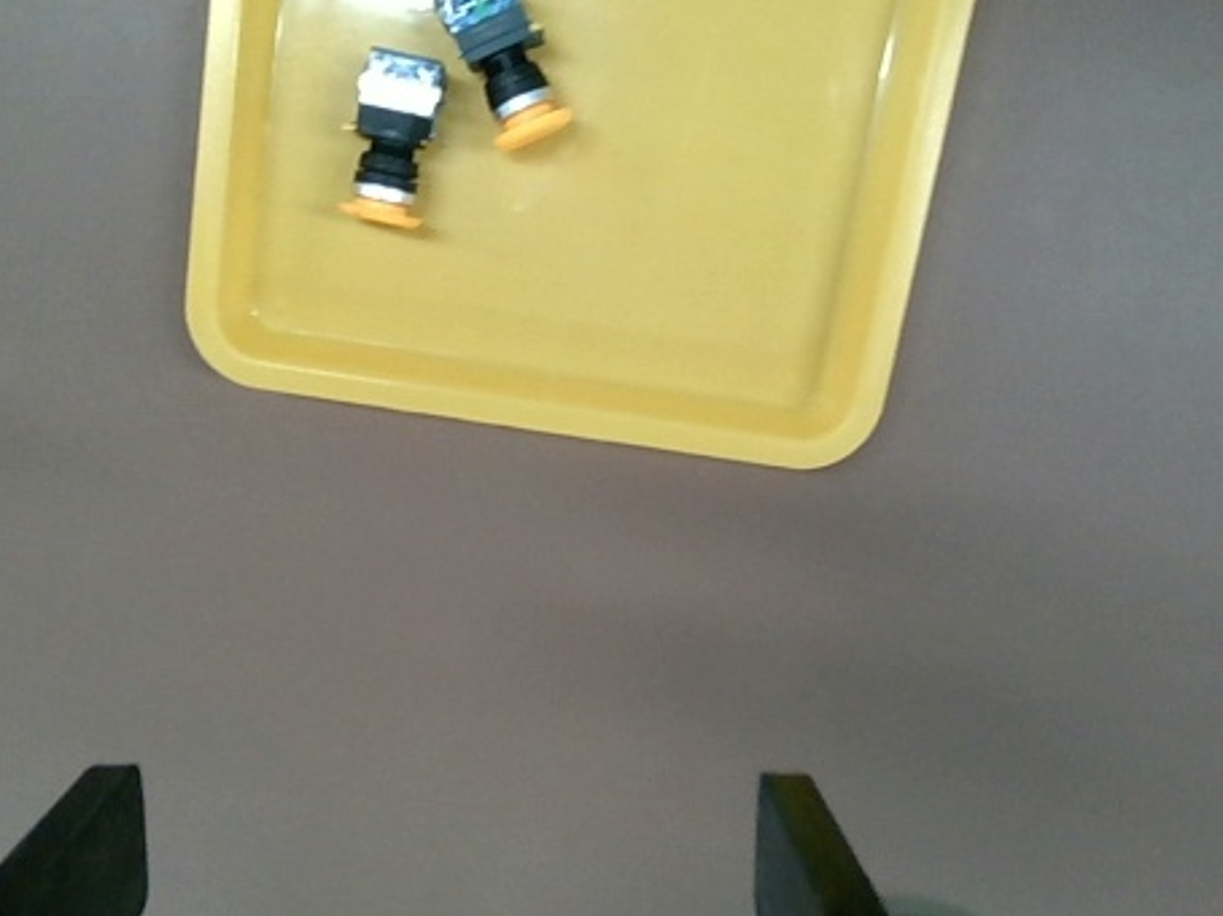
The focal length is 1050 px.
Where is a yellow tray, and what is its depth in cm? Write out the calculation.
Location: (550, 416)
Edges: (203, 73), (932, 190)
Size in pixels = √((932 - 203)² + (190 - 73)²) = 738 px
Actual size ≈ 33.7 cm
Distance from the camera = focal length × actual size / size in pixels = 1050 × 33.7 / 738 = 47.9 cm
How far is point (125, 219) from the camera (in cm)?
51.1
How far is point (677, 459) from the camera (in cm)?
53.1
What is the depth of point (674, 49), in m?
0.490
